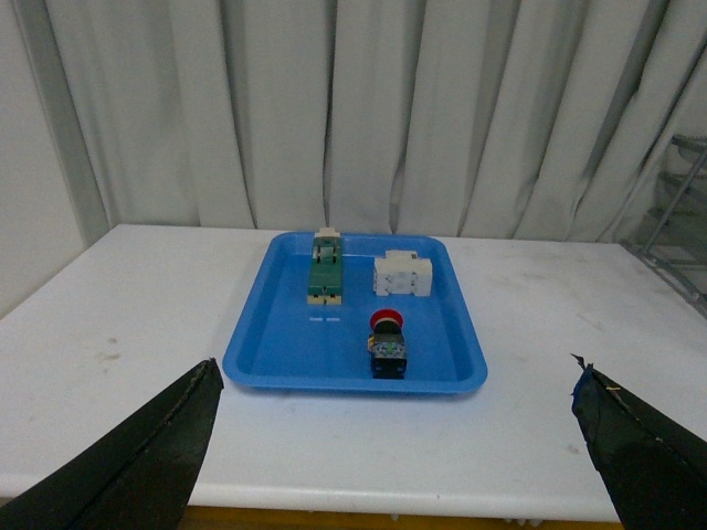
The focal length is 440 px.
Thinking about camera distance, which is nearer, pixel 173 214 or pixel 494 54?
pixel 494 54

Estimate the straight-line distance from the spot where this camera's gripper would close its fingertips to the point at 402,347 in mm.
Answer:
358

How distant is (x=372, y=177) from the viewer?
68.5 cm

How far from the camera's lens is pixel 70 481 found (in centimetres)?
6.3

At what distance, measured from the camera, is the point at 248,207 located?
0.73 m

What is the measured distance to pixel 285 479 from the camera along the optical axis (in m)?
0.36

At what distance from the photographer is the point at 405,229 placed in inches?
29.36

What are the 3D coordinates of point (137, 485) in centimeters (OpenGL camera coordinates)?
(-3.4, -3.4, -6.9)

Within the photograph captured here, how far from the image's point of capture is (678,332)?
546 mm

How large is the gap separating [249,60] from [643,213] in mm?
652

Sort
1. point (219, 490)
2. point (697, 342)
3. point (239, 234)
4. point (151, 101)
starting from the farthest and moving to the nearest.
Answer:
point (239, 234), point (151, 101), point (697, 342), point (219, 490)

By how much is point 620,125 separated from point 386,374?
51.2cm

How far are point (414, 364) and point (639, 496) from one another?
402mm

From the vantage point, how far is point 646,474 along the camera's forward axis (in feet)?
0.26

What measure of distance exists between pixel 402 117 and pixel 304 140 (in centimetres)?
14.7

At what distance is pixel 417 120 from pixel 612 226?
0.38 m

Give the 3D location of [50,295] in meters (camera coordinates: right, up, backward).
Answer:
(-0.401, -0.031, -0.579)

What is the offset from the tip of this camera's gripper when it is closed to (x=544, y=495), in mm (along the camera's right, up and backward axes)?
(145, -159, -252)

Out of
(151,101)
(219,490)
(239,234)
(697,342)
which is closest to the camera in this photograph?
(219,490)

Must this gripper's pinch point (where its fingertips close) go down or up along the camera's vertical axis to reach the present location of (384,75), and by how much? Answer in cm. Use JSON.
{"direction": "up", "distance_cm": 28.6}

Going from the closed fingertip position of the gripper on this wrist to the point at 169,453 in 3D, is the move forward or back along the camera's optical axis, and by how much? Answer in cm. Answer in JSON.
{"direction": "back", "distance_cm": 2.4}

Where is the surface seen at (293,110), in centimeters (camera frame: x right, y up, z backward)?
(-8.5, 22.9, -62.6)

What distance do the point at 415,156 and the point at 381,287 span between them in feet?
0.71

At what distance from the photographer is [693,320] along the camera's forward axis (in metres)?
0.57

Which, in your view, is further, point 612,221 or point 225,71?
point 612,221

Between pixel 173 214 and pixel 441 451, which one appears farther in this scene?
pixel 173 214

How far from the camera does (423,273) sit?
0.57 meters
